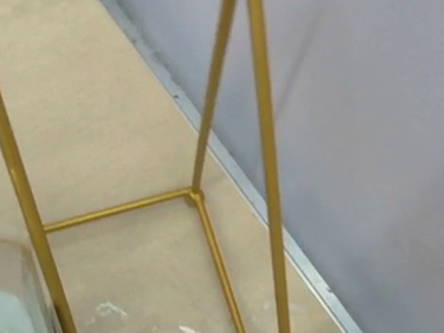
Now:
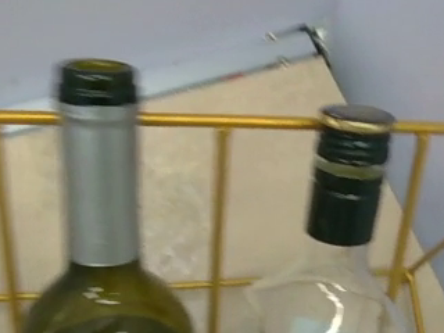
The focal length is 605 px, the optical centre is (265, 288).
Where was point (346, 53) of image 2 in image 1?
out of view
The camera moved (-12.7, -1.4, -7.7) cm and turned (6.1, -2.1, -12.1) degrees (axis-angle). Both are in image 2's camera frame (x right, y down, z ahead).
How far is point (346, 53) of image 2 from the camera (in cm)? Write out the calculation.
In image 1: out of view, so can't triangulate
Estimated depth: about 51.9 cm
